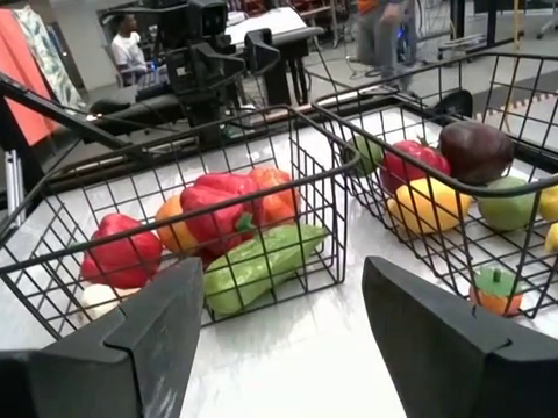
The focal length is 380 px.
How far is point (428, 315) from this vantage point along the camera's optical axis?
0.247 ft

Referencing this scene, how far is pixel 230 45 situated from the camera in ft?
1.890

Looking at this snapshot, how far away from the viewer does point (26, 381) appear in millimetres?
34

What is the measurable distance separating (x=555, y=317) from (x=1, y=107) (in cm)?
82.6

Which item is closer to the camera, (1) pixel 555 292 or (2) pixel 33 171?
(1) pixel 555 292

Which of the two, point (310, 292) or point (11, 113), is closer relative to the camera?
point (310, 292)

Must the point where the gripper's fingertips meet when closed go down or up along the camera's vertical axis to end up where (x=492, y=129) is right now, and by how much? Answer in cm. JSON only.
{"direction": "up", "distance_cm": 10.6}

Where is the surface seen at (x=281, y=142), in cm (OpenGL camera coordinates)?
(0.4, 13.0, -74.2)

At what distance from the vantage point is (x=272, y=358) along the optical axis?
0.297 meters

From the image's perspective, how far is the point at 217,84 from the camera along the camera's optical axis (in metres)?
0.545

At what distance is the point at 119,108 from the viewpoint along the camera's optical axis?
1084mm

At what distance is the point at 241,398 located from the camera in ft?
0.882

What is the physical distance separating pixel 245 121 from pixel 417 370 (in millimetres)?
791

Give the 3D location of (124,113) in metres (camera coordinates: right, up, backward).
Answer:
(-0.453, 0.281, -1.074)

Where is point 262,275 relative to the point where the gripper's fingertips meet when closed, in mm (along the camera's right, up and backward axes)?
(-18, -40, -225)

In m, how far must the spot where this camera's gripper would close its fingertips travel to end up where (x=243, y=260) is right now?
0.218

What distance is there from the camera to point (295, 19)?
1.285 metres

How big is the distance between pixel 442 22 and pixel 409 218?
6001 mm

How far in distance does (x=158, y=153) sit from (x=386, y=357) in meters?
0.738

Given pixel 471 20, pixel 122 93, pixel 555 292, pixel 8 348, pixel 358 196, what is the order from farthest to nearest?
pixel 471 20, pixel 122 93, pixel 358 196, pixel 8 348, pixel 555 292

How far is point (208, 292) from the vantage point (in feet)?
1.088

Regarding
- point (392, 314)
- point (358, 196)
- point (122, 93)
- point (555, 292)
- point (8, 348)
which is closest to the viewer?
point (392, 314)

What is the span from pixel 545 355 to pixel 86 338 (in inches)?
2.80

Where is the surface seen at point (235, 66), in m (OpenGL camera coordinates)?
(-0.062, 0.200, -0.527)

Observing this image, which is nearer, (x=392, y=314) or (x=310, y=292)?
(x=392, y=314)

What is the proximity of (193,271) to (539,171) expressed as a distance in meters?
0.484

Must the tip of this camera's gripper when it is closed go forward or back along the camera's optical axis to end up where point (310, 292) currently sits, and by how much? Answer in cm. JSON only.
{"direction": "forward", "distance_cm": 24.4}
